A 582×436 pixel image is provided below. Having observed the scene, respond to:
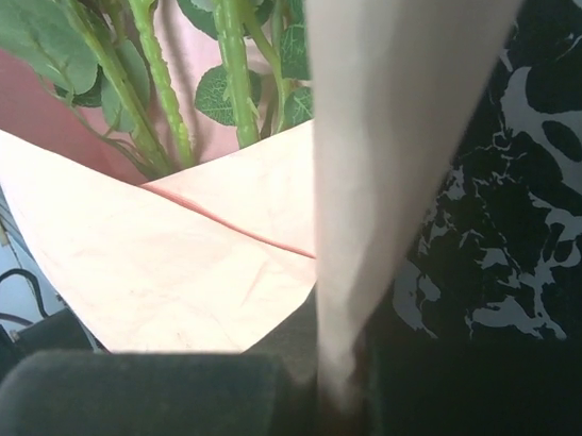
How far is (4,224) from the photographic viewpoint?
0.70 meters

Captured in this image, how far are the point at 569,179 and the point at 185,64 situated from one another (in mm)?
122

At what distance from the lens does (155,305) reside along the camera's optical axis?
19.1 cm

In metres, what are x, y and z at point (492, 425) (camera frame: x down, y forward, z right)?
(0.014, 0.029, 0.013)

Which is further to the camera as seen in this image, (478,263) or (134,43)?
(134,43)

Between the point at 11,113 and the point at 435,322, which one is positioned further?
the point at 11,113

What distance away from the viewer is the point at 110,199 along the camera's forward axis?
174 millimetres

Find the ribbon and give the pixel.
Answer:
(398, 115)

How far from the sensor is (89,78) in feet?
0.57

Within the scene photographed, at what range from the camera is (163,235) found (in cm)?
16.9

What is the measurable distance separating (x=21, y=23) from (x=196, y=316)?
0.12 meters

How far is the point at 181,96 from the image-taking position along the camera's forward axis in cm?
16.3

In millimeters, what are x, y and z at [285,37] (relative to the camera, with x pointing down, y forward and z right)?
(-47, 121, -1)

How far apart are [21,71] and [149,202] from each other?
86 millimetres

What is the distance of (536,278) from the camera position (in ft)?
0.34

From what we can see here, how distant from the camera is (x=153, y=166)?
180 mm

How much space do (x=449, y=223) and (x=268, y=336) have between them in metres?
0.06

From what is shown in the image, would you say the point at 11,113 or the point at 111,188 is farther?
the point at 11,113
